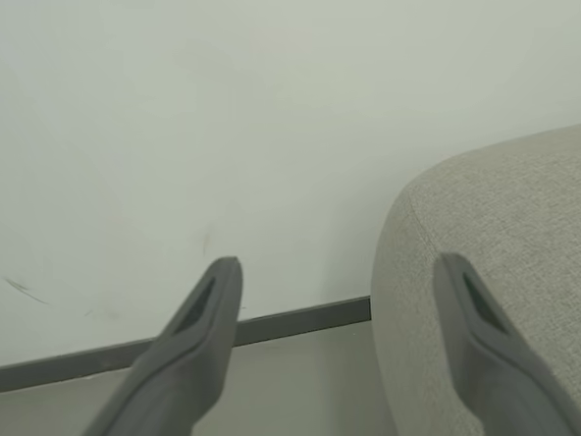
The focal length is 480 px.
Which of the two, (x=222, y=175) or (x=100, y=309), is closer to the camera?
(x=222, y=175)

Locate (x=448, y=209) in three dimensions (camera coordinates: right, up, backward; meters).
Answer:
(0.115, 0.007, -0.347)

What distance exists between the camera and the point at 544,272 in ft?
0.832

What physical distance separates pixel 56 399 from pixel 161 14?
0.575m

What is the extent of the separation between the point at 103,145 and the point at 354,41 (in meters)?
0.319

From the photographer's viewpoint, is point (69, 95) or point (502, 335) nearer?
point (502, 335)

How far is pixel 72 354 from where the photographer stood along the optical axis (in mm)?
759

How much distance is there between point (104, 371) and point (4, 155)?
360 mm

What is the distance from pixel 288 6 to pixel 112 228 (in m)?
0.351

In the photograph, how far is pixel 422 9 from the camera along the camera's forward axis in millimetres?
560

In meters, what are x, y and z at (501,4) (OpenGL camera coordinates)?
(0.234, 0.233, -0.559)

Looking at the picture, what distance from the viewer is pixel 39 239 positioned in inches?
26.30

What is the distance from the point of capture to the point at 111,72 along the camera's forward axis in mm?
579

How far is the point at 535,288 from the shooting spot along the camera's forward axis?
9.78 inches

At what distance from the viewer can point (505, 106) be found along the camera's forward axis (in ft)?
2.015

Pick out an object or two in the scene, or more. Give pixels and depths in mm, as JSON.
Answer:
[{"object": "dark baseboard", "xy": [77, 363], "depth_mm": 767}]

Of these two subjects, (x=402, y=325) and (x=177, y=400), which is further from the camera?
(x=402, y=325)

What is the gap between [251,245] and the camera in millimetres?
691
